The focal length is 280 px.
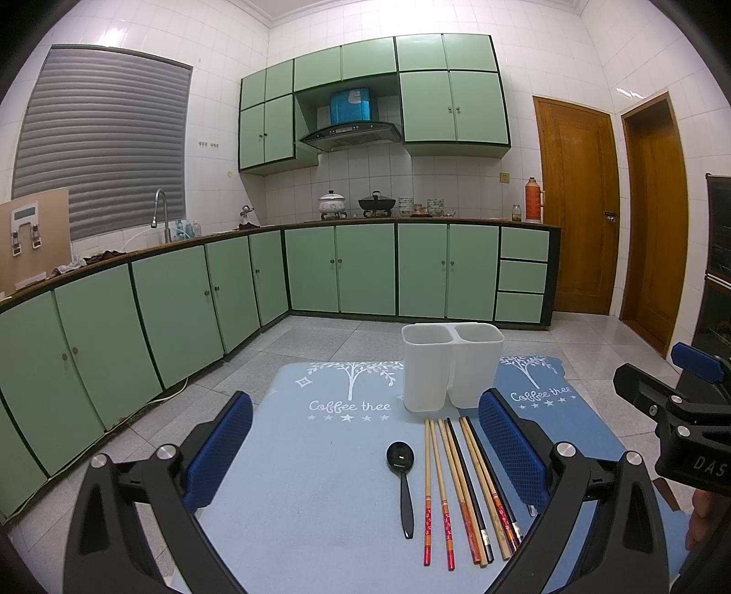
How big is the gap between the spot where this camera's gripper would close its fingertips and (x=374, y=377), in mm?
399

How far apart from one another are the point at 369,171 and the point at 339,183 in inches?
12.38

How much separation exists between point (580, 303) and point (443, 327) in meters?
2.61

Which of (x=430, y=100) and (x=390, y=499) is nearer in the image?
(x=390, y=499)

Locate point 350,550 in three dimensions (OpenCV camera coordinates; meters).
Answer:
(-0.015, 0.238, 0.203)

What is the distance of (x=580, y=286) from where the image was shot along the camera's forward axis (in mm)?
2097

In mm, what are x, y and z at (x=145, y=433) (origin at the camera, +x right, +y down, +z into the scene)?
(-1043, 580, 918)

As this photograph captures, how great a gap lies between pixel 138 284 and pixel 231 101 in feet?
6.86

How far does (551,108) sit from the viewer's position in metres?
1.62

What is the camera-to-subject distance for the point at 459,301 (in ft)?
6.46

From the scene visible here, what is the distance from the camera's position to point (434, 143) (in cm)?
175.3

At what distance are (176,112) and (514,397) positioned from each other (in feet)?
8.62

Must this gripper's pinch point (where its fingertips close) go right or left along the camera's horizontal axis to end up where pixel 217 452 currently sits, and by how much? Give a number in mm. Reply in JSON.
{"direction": "left", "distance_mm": 50}

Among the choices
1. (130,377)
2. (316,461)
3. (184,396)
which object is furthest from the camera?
(184,396)

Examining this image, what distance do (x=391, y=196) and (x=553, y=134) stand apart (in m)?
1.69

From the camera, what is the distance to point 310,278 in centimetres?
226.4

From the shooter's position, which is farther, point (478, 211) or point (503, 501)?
point (478, 211)

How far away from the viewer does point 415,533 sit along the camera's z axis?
0.22m

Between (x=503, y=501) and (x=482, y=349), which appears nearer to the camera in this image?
(x=503, y=501)

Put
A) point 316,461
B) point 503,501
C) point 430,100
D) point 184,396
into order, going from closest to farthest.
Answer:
point 503,501 → point 316,461 → point 184,396 → point 430,100

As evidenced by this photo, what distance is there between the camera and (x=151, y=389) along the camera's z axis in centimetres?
109.9

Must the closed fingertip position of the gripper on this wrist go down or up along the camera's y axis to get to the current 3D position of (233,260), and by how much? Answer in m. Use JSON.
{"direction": "up", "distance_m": 0.360}

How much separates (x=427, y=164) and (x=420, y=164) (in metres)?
0.06

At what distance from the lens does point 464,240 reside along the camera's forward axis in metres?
1.81

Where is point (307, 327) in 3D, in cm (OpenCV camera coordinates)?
(-46.2, 12.9, 217.4)

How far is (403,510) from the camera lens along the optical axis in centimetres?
24.8

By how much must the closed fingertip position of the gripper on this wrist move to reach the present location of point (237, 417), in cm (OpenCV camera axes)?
(-5.0, 0.7, -3.5)
